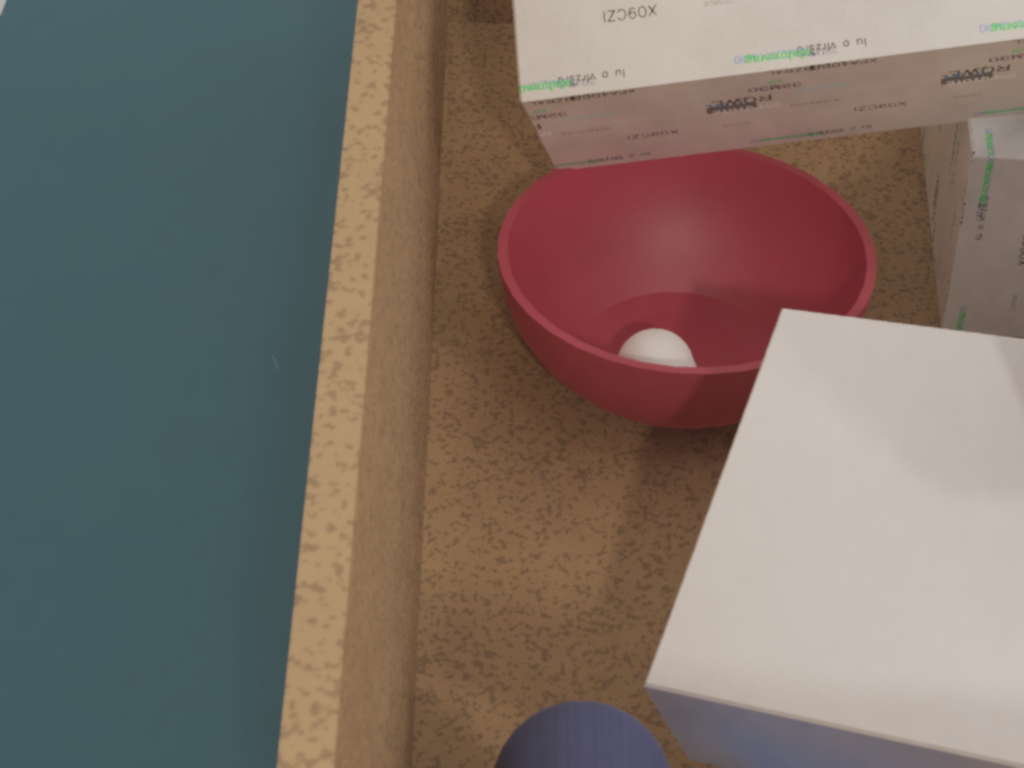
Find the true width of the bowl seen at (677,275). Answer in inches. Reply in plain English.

4.5 inches or so.

